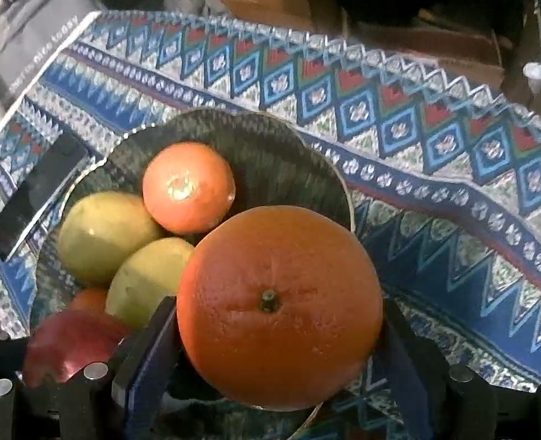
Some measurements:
Guess how far the orange at (279, 306) is from the lens. (Unit: centimeters) Answer in JSON.
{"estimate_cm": 8.7}

Estimate the true distance between the orange at (279, 306) and the surface at (181, 60). (Unit: centimeters) Answer in JSON.
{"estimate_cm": 31.2}

What's the as-the-crow-flies distance from the surface at (423, 412) to the surface at (49, 279), in centimeters? Answer in JSON.
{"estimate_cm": 26.6}

Straight-line distance, the surface at (463, 67) to the surface at (486, 146), in centimeters? Answer in JSON.
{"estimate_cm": 40.9}

I want to know how far the surface at (181, 60) is from the camera. (Unit: centimeters) Answer in JSON.
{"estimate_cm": 31.9}

Work out how far the surface at (140, 108) is from the surface at (113, 226). (Unit: centimeters) Answer in JSON.
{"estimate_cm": 16.4}

